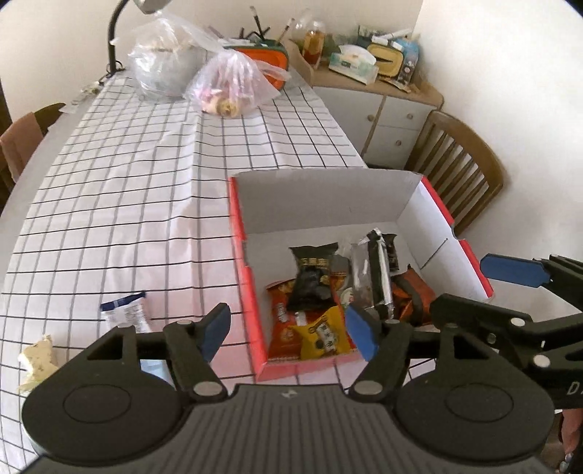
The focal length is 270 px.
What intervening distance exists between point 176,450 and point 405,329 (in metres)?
0.09

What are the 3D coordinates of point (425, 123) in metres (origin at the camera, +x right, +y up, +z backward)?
(0.568, 0.494, -0.954)

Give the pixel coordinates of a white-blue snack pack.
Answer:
(125, 314)

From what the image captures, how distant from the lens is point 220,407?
51 millimetres

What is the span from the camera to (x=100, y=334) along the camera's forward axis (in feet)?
0.85

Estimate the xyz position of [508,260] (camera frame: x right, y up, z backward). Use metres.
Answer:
(0.158, -0.013, -0.148)

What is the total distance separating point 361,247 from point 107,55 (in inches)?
42.43

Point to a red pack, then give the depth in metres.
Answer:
(280,317), 0.290 metres

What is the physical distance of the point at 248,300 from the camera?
239 millimetres

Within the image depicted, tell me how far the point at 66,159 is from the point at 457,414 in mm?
681

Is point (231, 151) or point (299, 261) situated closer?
point (299, 261)

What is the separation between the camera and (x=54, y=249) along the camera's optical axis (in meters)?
0.31

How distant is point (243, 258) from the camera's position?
24.6 centimetres

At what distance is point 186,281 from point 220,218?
11.2 cm

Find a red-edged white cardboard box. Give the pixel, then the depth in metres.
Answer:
[328,204], 0.375 metres

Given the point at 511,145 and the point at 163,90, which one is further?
the point at 511,145

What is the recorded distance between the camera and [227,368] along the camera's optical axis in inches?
10.75

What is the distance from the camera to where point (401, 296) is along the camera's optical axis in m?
0.30

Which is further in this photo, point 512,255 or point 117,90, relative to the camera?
point 512,255

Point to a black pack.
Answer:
[311,277]

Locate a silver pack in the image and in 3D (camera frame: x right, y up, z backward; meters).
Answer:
[368,277], at (0.098, -0.043, -0.327)

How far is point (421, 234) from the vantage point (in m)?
0.38

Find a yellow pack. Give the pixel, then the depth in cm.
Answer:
(322, 337), 26.2 cm
